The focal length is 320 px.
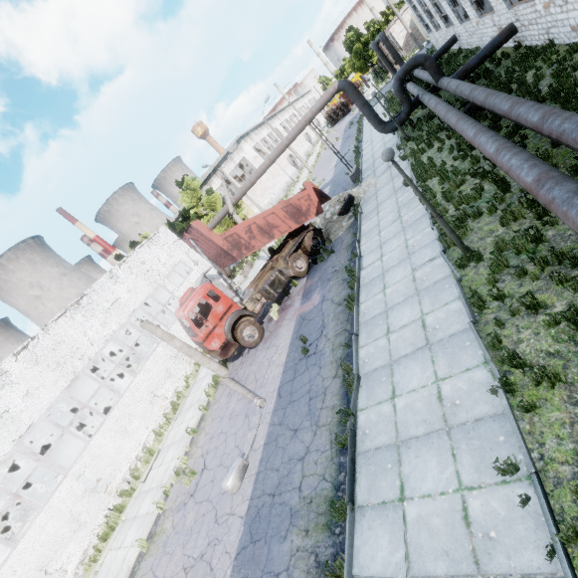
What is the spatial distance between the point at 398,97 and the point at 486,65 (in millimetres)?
4693

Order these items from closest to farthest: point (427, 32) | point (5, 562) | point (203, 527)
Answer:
point (203, 527) → point (5, 562) → point (427, 32)

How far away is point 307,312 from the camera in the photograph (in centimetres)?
1324

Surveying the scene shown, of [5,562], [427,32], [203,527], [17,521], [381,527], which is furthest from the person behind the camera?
[427,32]

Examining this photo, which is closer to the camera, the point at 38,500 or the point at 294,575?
the point at 294,575

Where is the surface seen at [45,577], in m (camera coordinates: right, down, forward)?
(-9.24, 10.92, 11.91)

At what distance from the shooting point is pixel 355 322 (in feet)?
32.0

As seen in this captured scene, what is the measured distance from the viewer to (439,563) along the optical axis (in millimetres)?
4371

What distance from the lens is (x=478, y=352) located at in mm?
6109

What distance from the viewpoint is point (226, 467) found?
393 inches

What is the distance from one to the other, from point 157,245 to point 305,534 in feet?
73.7

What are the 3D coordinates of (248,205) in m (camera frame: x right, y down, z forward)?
(-6.20, -12.59, 48.01)

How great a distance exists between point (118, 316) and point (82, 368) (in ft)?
12.3

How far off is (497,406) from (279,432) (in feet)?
19.2

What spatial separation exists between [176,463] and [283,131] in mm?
57178

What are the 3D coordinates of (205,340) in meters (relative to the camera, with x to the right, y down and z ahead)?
(-3.63, 2.24, 13.72)

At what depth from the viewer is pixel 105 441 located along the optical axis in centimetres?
1550

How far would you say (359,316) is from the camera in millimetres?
10071

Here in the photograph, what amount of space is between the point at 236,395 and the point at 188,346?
3457mm

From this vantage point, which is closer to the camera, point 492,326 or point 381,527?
point 381,527

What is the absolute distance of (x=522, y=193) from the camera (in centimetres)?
823

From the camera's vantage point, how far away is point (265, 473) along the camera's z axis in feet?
27.5

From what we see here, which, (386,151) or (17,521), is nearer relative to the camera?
(386,151)
